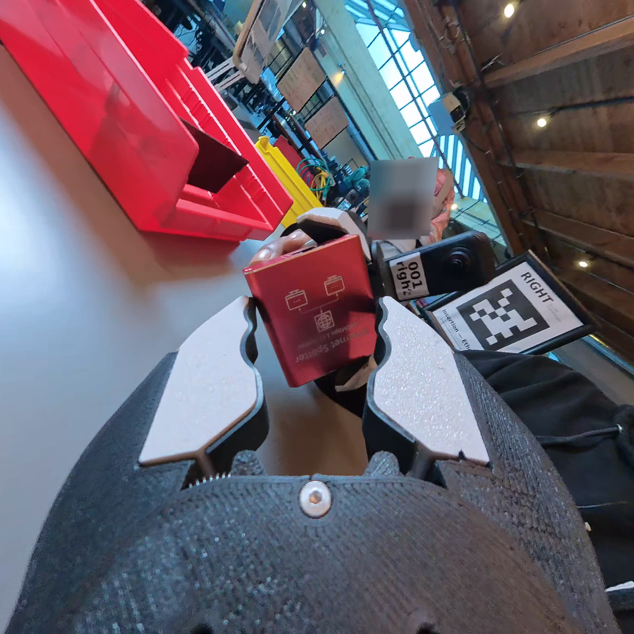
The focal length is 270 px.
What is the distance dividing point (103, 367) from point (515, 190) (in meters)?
6.253

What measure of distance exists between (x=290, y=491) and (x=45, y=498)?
0.459ft

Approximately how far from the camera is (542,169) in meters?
3.758

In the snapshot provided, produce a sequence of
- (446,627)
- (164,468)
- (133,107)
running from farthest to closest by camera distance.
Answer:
(133,107)
(164,468)
(446,627)

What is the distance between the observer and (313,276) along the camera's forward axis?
0.125m

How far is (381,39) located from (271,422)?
276.45 inches

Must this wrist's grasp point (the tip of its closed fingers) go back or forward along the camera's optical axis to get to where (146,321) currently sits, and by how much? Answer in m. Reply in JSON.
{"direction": "forward", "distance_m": 0.063}

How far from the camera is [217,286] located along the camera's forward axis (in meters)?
0.307

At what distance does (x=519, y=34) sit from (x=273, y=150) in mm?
4386

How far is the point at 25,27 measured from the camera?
23.3cm

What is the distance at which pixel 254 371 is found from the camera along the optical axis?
83 mm

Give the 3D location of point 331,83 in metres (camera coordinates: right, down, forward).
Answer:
(0.276, -4.386, 4.987)

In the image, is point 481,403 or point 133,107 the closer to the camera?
point 481,403

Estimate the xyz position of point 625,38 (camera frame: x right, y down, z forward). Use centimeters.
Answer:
(247.5, -223.4, 213.4)

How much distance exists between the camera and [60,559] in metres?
0.045

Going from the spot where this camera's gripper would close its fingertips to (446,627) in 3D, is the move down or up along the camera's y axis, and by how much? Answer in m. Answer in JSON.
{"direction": "down", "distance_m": 0.052}

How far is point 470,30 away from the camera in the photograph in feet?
12.038

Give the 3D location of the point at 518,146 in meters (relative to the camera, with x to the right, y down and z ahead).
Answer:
(3.234, -2.737, 4.261)

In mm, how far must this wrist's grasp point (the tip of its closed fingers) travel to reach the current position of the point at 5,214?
207

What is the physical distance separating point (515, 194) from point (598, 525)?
6.041m

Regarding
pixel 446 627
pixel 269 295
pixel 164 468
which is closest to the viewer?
pixel 446 627

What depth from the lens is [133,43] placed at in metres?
0.348

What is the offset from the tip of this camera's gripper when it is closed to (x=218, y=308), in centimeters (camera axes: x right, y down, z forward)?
(-10.6, 0.0, 14.3)

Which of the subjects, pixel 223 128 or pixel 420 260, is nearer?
pixel 420 260

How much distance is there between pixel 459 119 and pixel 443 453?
512.1cm

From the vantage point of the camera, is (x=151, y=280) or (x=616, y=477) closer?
(x=151, y=280)

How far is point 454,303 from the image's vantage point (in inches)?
30.17
